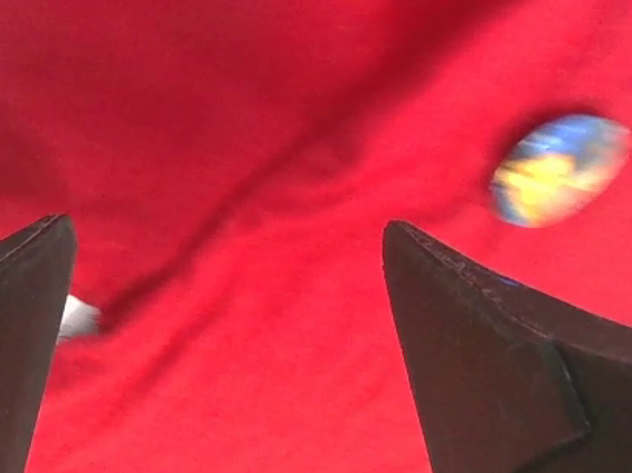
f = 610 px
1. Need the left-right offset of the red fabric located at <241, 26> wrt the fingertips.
Right by 3 mm
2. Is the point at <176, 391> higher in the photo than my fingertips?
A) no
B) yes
A) no
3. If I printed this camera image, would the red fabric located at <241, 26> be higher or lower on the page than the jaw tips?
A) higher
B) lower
A) higher
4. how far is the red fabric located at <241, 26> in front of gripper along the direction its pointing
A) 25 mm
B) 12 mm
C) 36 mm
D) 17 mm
C) 36 mm
